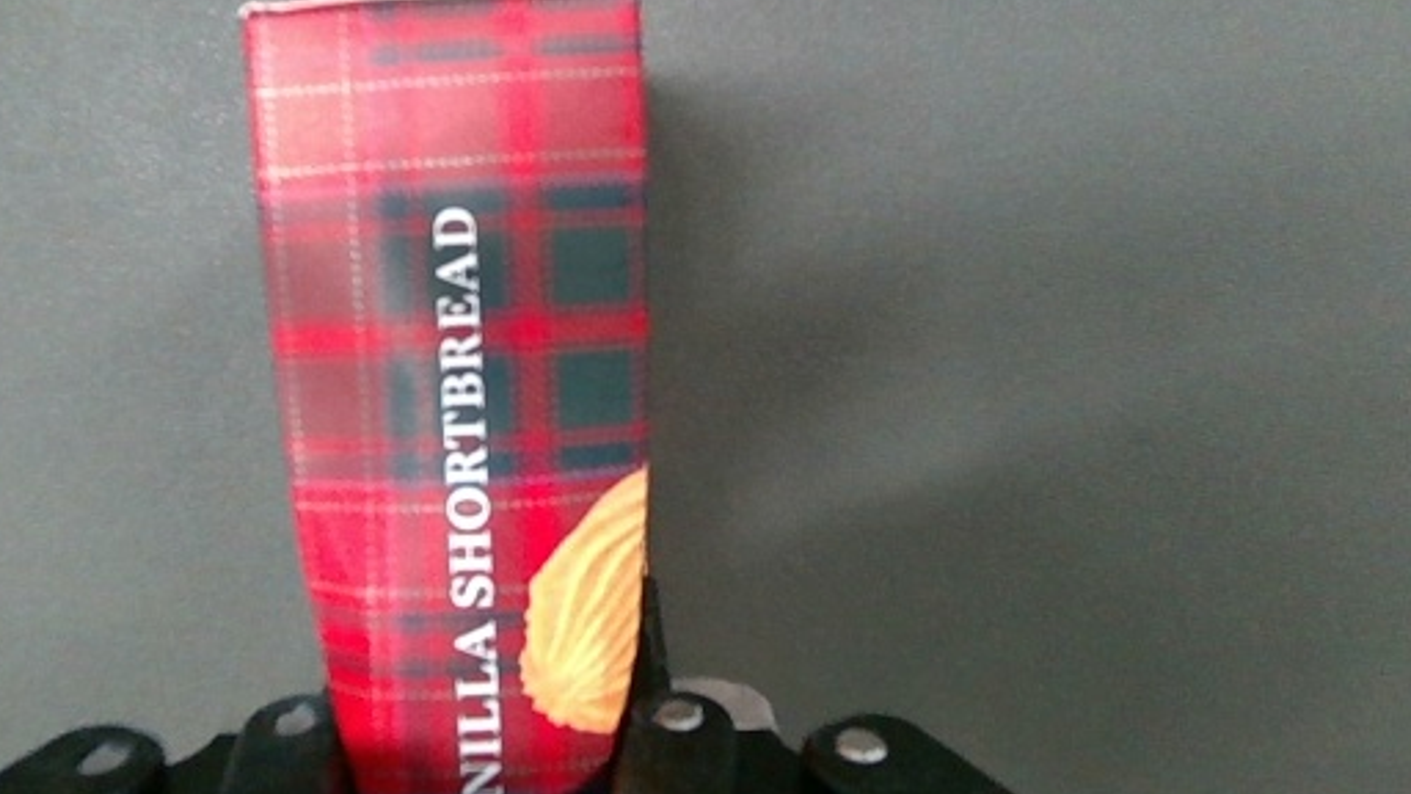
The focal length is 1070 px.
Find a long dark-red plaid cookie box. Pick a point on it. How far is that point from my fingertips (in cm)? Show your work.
Where the fingertips would meet: pixel (504, 621), depth: about 16.3 cm
Long dark-red plaid cookie box: pixel (445, 128), depth: about 10.1 cm
Forward = object depth - fingertip depth = 10.1 - 16.3 = -6.2 cm
Right of the fingertips: about -0.1 cm
Down from the fingertips: about -6.7 cm
Straight-line distance = sqrt(forward^2 + right^2 + down^2) = sqrt((-6.2)^2 + (-0.1)^2 + (-6.7)^2) = 9.1 cm
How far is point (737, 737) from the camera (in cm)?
11.9
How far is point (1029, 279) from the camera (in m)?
0.205
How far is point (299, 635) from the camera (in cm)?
22.0
